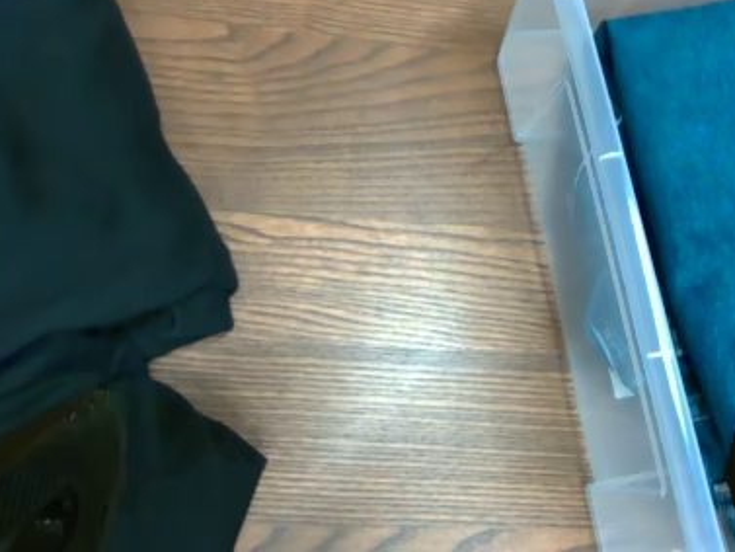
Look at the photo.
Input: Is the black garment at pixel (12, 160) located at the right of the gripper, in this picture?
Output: no
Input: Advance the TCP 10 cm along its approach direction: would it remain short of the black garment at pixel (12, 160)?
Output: yes
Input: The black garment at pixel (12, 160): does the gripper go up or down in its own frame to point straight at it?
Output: down
